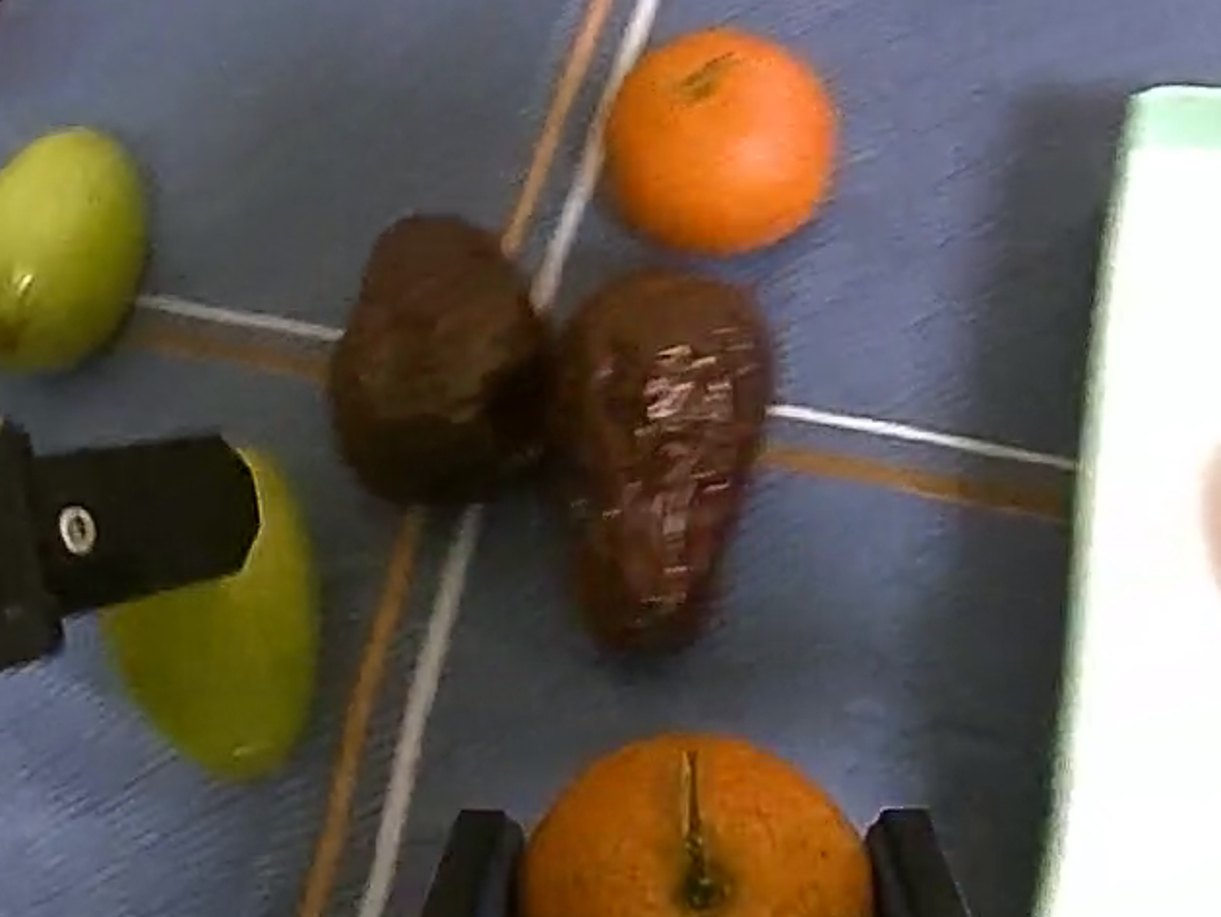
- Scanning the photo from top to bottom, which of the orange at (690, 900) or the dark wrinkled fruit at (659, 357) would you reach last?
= the orange
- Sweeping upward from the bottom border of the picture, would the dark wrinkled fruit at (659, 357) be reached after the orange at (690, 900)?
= yes
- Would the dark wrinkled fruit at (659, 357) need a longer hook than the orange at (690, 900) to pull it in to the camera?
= yes
